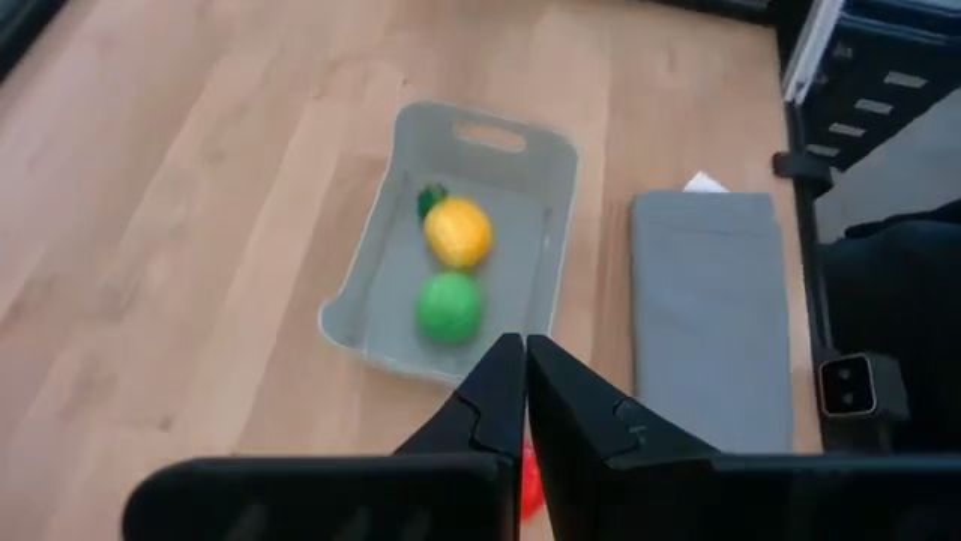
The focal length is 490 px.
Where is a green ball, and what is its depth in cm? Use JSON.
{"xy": [448, 299], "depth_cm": 33.1}
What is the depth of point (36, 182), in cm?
38.5
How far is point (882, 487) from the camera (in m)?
0.036
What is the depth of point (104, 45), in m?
0.445
